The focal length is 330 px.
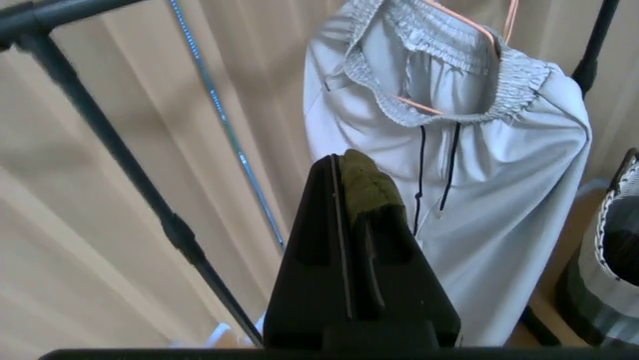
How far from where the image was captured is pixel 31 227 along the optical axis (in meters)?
0.603

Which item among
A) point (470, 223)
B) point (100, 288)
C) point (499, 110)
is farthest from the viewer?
point (100, 288)

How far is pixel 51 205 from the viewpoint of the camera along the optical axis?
597 millimetres

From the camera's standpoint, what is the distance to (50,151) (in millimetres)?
533

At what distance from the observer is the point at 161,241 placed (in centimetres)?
75.0

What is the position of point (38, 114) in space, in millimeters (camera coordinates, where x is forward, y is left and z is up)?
(489, 418, 97)

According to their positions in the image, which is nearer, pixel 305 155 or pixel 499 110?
pixel 499 110

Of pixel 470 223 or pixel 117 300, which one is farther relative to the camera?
pixel 117 300

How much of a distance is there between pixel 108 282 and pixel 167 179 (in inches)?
13.09

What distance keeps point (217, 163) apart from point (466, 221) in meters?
0.466

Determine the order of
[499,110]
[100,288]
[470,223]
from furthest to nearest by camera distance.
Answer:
[100,288] → [470,223] → [499,110]

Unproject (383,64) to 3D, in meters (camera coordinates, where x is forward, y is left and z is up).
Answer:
(0.469, -0.099, 0.165)

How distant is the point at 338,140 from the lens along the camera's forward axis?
0.582 meters

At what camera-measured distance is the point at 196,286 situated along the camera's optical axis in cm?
89.3

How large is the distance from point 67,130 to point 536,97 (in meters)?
0.644

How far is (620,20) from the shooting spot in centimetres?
74.4

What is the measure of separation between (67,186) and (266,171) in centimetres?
37.1

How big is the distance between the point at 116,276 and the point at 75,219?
0.660 feet

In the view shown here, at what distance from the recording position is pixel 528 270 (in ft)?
1.394

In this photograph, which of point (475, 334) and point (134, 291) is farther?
point (134, 291)

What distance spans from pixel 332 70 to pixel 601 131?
984 mm

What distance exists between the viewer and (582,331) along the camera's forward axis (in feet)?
2.995

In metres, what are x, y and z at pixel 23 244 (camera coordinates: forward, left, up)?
(0.623, 0.563, -0.127)
